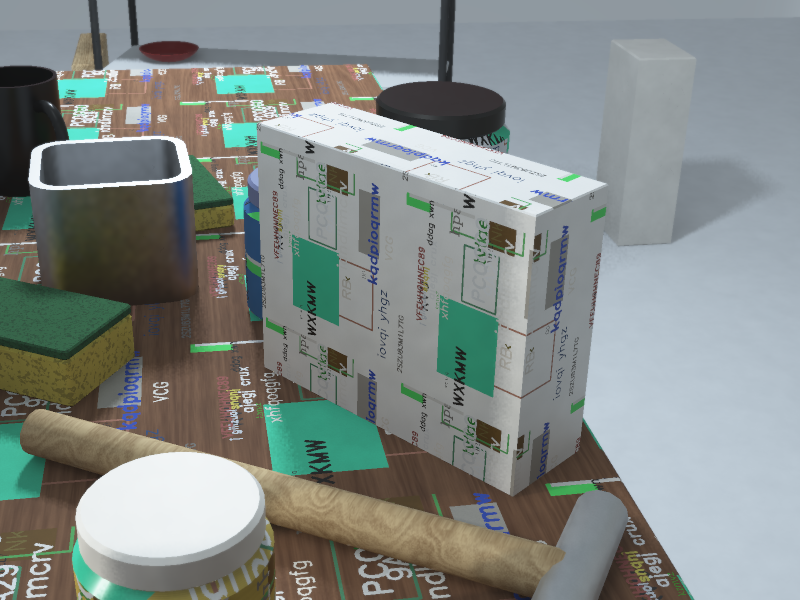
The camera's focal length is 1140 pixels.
<question>Assess if the spot at 256,347 is at a larger distance from the camera than the mug at 26,122. Return a boolean.</question>
<answer>False</answer>
<question>How far into the scene is the bin at 116,220, counting from the camera in centimeters?</question>
<answer>About 75.5 centimeters.</answer>
<question>Report the depth value at the box at 430,286. In centimeters, please.</question>
<answer>About 58.8 centimeters.</answer>
